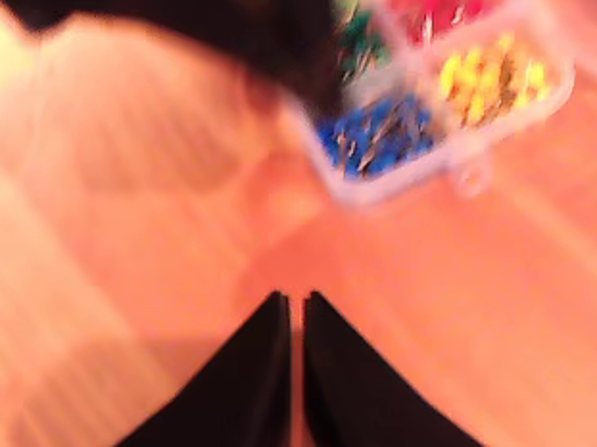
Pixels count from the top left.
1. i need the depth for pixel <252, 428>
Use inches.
About 3.6 inches from the camera.
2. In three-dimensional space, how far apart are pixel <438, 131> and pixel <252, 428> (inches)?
Around 5.2 inches.
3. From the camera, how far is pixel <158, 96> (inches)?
Around 9.0 inches.
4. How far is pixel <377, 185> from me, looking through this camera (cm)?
Somewhere near 20.1 centimeters.
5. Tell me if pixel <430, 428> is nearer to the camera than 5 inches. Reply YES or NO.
YES
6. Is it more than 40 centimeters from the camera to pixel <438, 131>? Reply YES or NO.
NO
